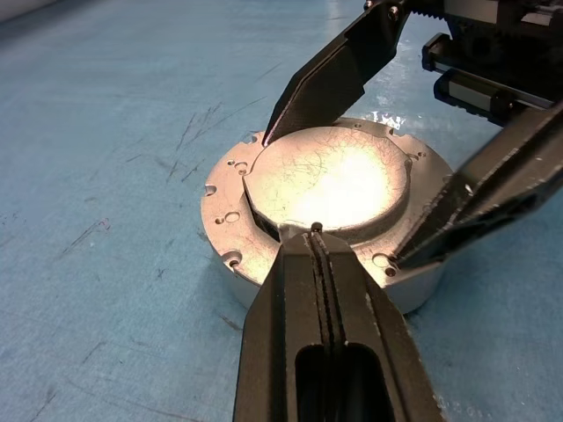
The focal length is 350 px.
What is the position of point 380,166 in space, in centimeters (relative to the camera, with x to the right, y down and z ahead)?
(3.4, -1.6, 11.9)

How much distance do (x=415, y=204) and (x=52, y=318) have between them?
0.147 metres

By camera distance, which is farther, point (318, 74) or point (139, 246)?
point (139, 246)

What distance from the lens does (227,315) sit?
134 millimetres

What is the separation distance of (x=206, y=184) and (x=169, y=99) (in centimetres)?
16.2

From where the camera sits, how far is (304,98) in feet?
0.451

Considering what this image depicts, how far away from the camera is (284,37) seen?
0.338 meters

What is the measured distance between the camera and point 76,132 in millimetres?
242

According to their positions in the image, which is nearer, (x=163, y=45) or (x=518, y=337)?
(x=518, y=337)

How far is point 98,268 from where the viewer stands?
0.156 metres

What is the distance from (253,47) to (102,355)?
291mm

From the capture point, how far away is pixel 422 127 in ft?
0.689

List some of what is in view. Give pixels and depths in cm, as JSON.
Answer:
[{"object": "motor housing", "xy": [230, 230], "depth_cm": 11.7}, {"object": "lid", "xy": [330, 180], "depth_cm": 11.8}]

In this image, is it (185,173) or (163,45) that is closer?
(185,173)

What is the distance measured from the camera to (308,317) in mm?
66

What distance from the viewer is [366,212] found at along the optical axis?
0.106 metres

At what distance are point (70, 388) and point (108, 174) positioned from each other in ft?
0.402

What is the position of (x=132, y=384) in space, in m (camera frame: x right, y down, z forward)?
(-0.051, 0.059, 0.119)
